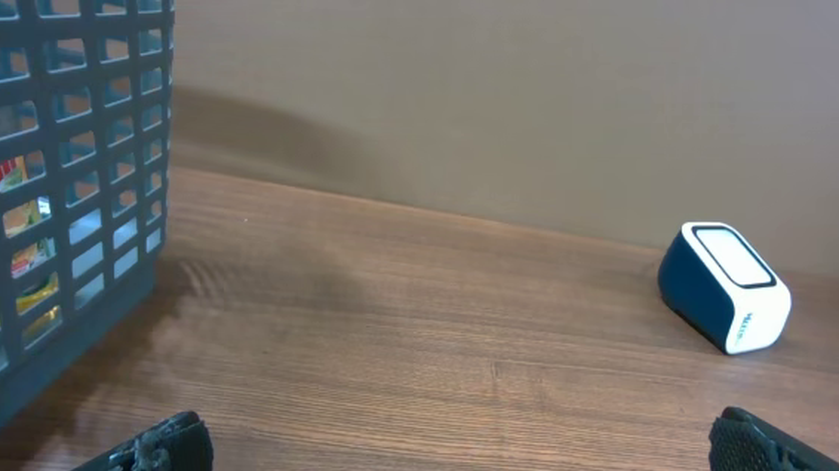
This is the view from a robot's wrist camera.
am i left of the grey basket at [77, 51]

No.

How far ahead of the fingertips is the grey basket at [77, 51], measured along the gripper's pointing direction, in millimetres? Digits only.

195

